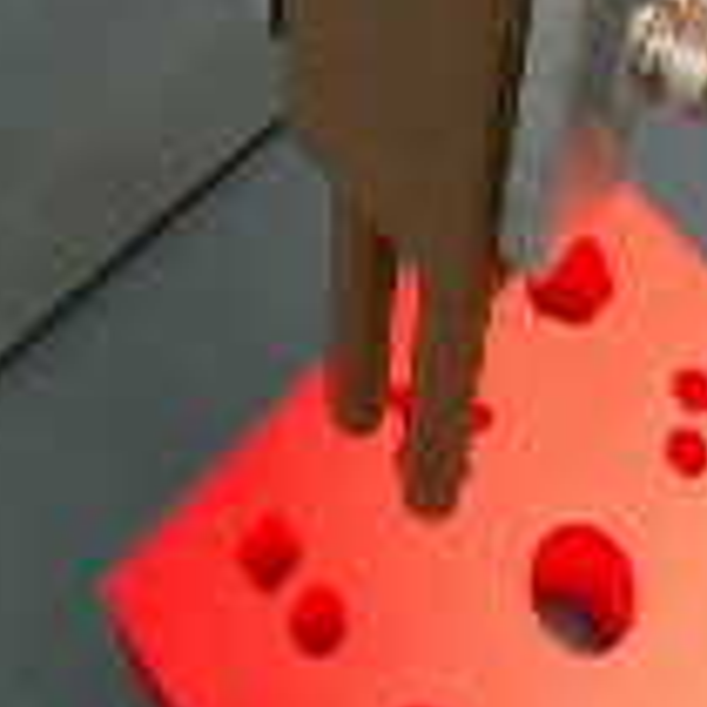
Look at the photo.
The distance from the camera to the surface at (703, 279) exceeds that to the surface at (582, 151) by 27.4 cm.
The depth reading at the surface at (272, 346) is 44.4 cm.
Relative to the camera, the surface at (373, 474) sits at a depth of 36.5 cm.
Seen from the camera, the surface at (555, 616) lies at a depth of 38.7 cm.
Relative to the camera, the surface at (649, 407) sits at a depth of 37.6 cm.
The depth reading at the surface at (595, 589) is 37.7 cm.
